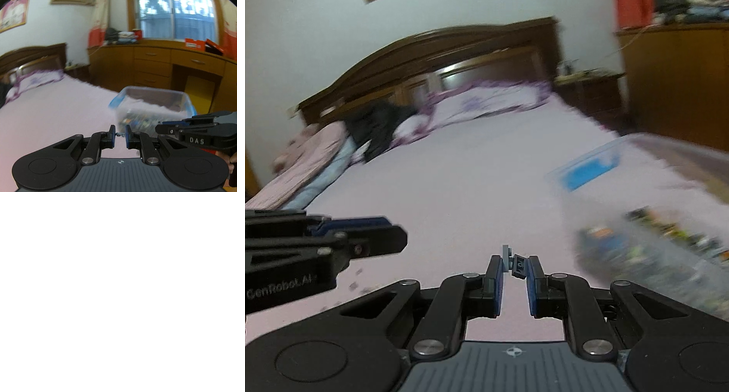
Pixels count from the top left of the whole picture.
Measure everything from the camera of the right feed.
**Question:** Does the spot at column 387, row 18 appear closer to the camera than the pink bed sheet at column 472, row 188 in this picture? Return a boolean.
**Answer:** False

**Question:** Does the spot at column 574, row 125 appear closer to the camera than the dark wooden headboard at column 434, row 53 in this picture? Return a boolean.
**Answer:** True

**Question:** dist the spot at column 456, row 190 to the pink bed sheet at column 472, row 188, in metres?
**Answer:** 0.051 m

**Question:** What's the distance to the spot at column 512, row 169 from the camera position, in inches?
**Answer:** 32.0 in

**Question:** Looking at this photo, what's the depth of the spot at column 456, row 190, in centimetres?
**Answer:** 78.5 cm

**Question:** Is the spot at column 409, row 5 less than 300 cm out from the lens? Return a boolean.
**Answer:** True

